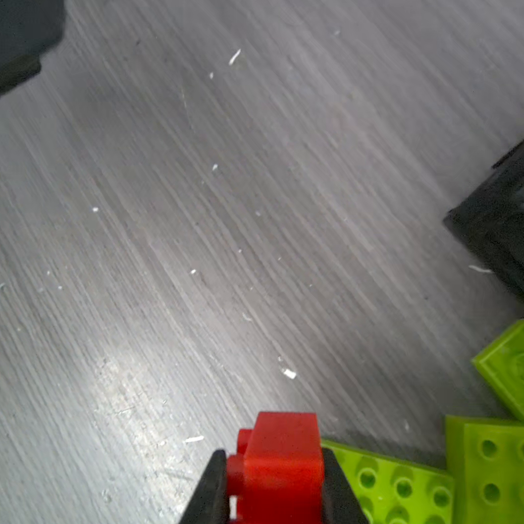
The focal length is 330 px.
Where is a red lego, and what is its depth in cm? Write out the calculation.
Pixel: (276, 467)
Opposite edges: (228, 490), (321, 491)
Apparent size = √((321 - 228)² + (491 - 490)²) = 93 px
Actual size ≈ 2.2 cm
Depth = focal length · actual size / apparent size = 330 · 2.2 / 93 = 7.8 cm
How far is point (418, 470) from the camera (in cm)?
15.1
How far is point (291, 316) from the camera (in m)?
0.176
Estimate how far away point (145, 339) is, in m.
0.179
